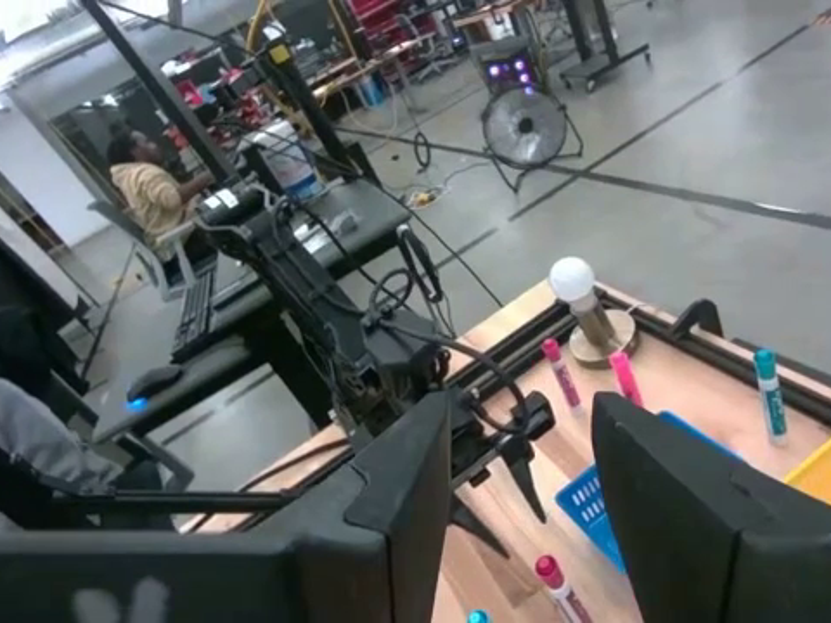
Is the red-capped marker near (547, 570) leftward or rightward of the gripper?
right
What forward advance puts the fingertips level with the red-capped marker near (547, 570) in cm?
~24.3 centimeters
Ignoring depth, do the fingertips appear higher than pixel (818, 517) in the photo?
yes
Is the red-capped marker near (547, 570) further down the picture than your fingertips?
yes
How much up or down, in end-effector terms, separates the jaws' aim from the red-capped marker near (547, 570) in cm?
down 28.6 centimeters
